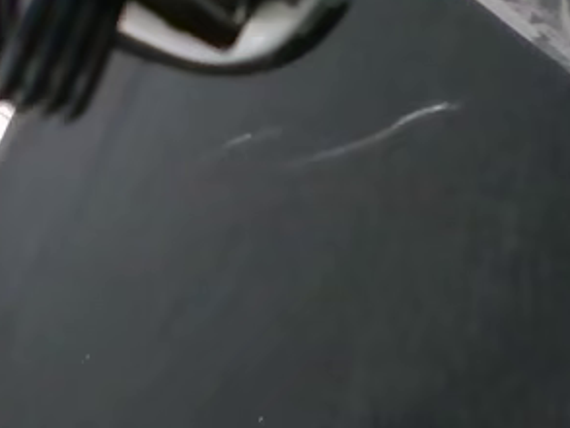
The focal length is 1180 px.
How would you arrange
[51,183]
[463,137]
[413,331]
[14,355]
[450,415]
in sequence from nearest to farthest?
[450,415] → [413,331] → [463,137] → [14,355] → [51,183]

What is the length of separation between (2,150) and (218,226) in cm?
44.1

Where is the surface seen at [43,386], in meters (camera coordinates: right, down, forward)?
(-0.071, 0.051, 0.353)

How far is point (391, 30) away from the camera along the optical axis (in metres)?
0.262

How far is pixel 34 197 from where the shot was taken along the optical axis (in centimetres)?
53.9

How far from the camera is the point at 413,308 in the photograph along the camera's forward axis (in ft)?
0.616

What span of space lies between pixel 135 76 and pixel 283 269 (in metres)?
0.259

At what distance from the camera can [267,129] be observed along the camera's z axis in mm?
302

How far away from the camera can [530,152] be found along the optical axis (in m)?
0.183

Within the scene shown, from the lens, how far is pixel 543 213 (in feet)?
0.558

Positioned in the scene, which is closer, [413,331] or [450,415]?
[450,415]

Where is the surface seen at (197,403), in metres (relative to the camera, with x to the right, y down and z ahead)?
(-0.018, 0.039, 0.244)

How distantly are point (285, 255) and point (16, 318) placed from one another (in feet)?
0.704

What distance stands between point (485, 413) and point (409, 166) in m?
0.071

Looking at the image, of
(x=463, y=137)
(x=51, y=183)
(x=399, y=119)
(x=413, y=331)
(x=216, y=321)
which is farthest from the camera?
(x=51, y=183)

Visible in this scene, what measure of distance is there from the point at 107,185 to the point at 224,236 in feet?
0.478

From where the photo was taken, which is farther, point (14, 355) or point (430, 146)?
point (14, 355)

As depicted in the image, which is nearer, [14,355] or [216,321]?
[216,321]

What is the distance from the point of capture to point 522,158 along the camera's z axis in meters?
0.183

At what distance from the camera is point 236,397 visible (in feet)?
0.751

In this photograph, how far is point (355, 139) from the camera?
247 mm

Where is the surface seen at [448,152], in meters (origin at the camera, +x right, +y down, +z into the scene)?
(0.029, -0.011, 0.207)

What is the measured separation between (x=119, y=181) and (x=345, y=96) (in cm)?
16.1
